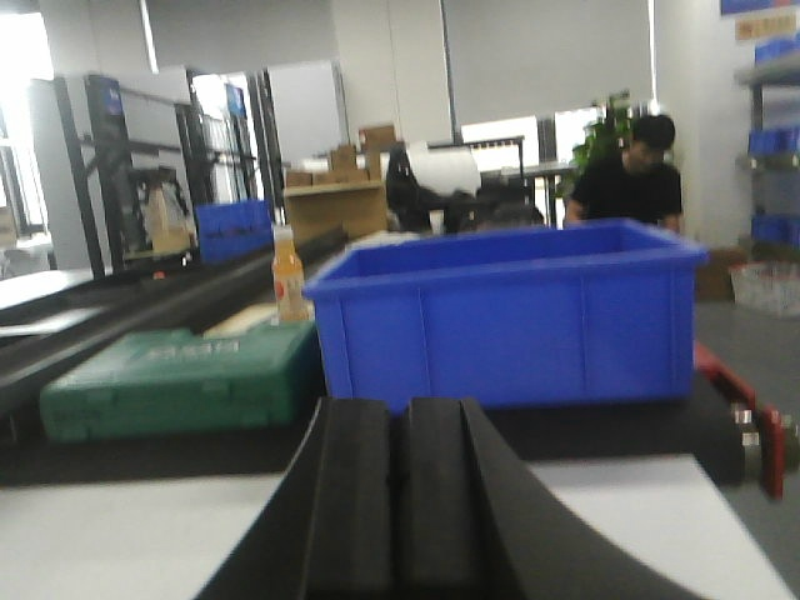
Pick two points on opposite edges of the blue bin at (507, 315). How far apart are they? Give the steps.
Physical span ~ 44.1 cm
Edges: (318, 326), (693, 306)
Apparent span = sqrt((693 - 318)**2 + (326 - 306)**2) = 376 px
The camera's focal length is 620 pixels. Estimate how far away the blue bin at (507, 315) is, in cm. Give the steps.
Depth = focal length * physical span / apparent span = 620 * 44.1 / 376 = 72.7 cm
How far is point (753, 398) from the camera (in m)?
0.742
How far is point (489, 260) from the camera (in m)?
1.048
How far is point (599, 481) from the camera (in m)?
0.653
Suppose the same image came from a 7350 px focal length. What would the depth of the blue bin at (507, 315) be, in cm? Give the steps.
Depth = focal length * physical span / apparent span = 7350 * 44.1 / 376 = 862.1 cm
